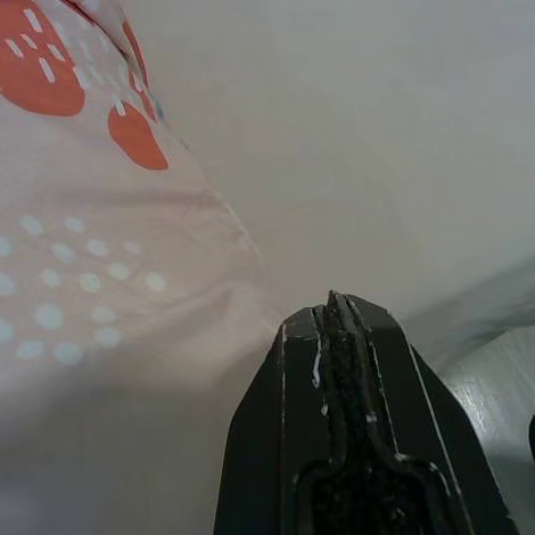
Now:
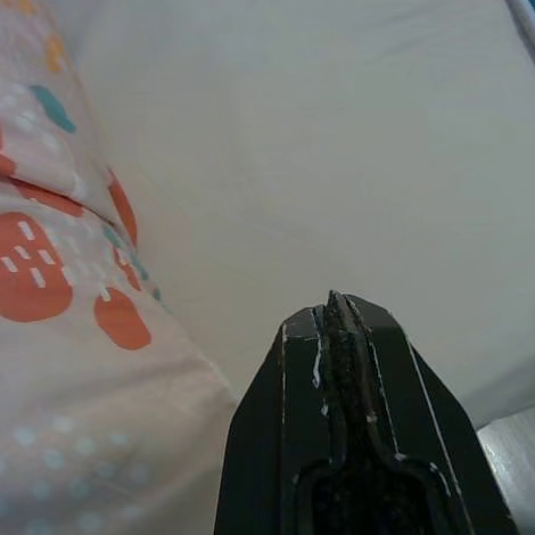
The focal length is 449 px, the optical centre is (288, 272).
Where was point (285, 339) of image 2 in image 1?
on the gripper
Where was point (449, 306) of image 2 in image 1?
[498, 153]
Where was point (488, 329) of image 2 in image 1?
out of view
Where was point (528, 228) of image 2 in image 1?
out of view
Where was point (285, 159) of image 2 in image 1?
out of view
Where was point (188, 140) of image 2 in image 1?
out of view
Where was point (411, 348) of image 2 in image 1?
on the gripper
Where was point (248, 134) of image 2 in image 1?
out of view
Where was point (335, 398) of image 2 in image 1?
on the gripper
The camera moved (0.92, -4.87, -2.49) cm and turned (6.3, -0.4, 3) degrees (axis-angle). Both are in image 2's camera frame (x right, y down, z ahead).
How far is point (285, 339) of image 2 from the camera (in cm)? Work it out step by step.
Same point in image 1: it moves with the camera, so can't triangulate
Depth ≈ 8.0 cm
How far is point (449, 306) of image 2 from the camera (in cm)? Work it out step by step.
Same point in image 1: (498, 153)
Lens distortion: small
With the camera's turn undone = (498, 153) rotated by (-6.3, 0.4, -3) degrees = (492, 194)
Shift in y = 194 - 306 = -112 px
Pixels from centre = 194 - 272 = -78 px
Depth = (focal length × move down - pixels from centre × move ahead) / shift = (449 × (-4.87) - (-78) × (-2.49)) / (-112) = (-2186.63 - 194.22) / (-112) = -2380.85 / (-112) = 21.3 cm
